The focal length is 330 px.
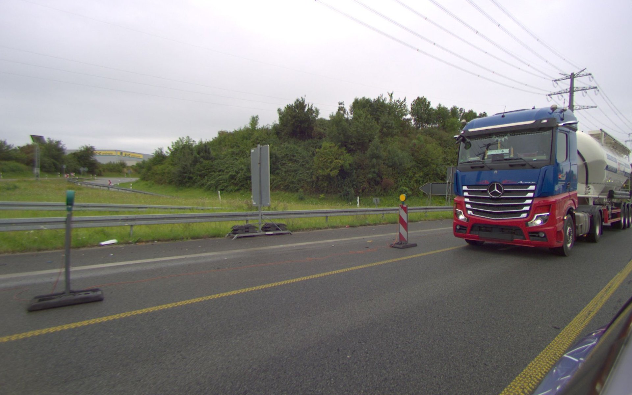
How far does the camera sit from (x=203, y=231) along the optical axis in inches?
442

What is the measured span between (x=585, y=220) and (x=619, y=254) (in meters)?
1.76

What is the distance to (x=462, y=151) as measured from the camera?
9.30 meters

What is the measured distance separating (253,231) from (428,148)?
1405 inches

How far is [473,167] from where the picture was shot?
9206mm

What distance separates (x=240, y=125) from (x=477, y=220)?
51.0 meters

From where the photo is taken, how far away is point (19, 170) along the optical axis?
6645cm

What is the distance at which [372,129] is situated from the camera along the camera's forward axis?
151ft

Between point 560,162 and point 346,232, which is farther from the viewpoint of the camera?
point 346,232

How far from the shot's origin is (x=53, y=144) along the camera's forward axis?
3019 inches

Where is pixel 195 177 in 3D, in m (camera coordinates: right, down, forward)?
(-16.87, -2.20, 47.51)

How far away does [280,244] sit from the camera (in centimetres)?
928

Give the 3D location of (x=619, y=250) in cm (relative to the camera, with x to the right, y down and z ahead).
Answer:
(826, 148, 876)

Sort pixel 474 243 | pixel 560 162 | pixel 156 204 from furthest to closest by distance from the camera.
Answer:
1. pixel 156 204
2. pixel 474 243
3. pixel 560 162

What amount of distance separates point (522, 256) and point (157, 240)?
995cm

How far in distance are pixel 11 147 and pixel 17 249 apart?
85296 mm

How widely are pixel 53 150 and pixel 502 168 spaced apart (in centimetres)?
9497

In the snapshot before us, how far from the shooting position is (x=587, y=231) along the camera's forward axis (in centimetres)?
981

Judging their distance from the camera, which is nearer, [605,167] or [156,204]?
[605,167]

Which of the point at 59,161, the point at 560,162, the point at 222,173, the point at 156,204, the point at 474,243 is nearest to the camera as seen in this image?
the point at 560,162

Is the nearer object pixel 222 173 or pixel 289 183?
pixel 289 183

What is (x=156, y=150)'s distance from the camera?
60.6m

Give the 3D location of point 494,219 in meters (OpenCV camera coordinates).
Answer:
(4.70, 0.62, 8.41)
